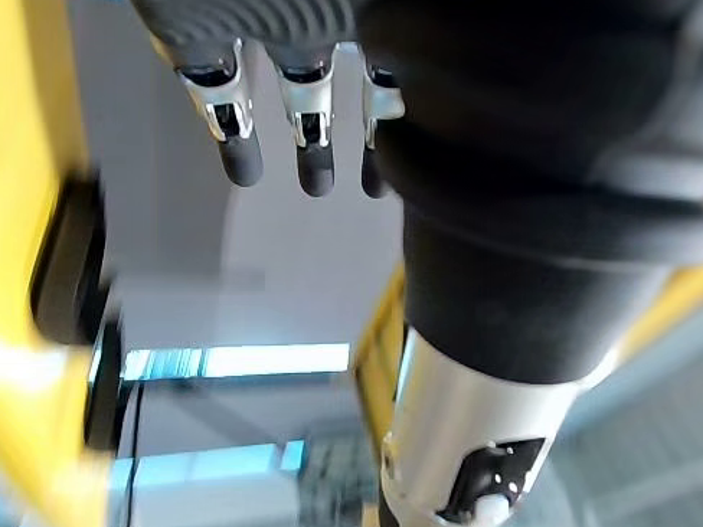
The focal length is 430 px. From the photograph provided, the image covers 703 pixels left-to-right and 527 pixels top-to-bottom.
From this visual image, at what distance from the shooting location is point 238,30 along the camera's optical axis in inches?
3.35

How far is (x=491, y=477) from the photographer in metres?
0.095

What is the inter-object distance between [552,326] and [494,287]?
1.2 centimetres

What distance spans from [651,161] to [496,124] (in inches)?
0.69

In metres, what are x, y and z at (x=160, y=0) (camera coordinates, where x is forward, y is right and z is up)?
(0.078, -0.032, 0.044)

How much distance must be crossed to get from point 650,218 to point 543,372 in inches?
1.31

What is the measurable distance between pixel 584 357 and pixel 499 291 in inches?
0.83

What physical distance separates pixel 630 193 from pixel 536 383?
3.9 cm

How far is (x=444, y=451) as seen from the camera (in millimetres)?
94

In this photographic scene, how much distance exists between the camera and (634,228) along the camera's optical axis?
0.052 metres

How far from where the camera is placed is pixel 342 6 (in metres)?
0.069

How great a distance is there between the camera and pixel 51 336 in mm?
410

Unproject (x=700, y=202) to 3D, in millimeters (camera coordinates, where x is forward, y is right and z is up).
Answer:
(54, 44, 8)

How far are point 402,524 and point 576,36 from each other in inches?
4.74

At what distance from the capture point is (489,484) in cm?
9.7

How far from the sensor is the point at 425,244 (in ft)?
0.234

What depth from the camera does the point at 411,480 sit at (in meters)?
0.106

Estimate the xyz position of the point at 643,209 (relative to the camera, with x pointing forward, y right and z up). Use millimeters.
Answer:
(52, 36, 7)
